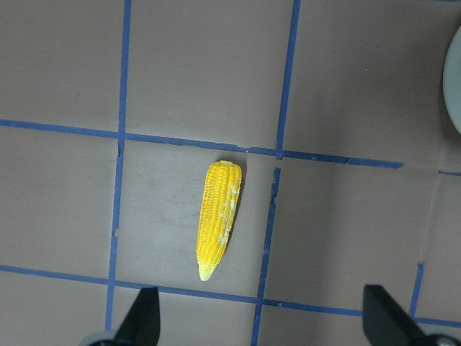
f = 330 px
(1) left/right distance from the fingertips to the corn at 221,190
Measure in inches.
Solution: Looks like 1.1 inches to the left.
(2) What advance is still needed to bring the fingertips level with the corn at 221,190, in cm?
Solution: 30.6 centimeters ahead.
